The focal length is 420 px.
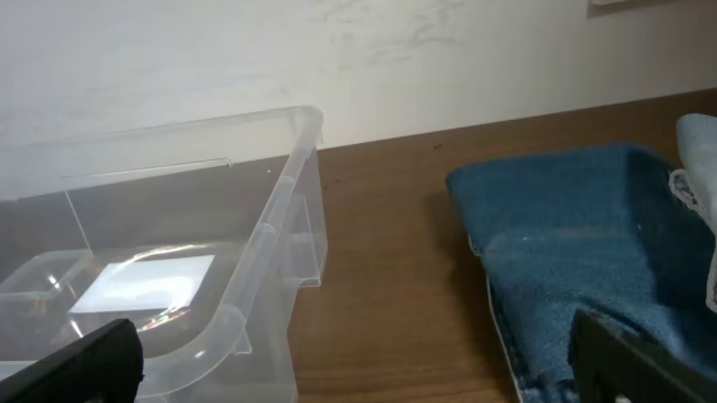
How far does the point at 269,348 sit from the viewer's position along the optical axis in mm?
235

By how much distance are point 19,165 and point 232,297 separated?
386mm

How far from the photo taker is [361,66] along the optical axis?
1.878 feet

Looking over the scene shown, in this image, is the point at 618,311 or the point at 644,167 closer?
the point at 618,311

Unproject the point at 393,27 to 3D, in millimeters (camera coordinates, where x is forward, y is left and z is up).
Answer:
(547, -46, 232)

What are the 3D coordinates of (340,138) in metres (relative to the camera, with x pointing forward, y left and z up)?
(0.625, 0.029, 0.096)

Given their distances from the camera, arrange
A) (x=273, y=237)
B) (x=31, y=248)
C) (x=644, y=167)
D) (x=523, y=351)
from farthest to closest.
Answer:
(x=31, y=248), (x=644, y=167), (x=523, y=351), (x=273, y=237)

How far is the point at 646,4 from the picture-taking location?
0.545 meters

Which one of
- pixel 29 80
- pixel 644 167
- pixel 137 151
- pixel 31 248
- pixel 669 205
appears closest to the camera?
pixel 669 205

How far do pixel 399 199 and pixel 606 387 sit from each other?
392mm

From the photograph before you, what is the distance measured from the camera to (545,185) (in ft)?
1.158

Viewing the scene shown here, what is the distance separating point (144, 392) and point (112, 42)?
1.817 ft

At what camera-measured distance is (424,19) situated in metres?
0.543

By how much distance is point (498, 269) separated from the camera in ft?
0.913

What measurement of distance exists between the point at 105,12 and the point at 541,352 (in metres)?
0.618

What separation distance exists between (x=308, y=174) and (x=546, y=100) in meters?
0.447

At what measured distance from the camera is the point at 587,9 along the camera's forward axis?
1.790 ft

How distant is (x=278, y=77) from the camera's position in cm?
57.4

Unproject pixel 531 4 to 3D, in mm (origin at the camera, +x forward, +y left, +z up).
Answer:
(538, -224, 256)

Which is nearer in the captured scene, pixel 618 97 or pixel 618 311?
pixel 618 311

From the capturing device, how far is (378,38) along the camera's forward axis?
55.3cm

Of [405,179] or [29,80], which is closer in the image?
[405,179]

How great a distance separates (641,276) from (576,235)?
5.3 cm
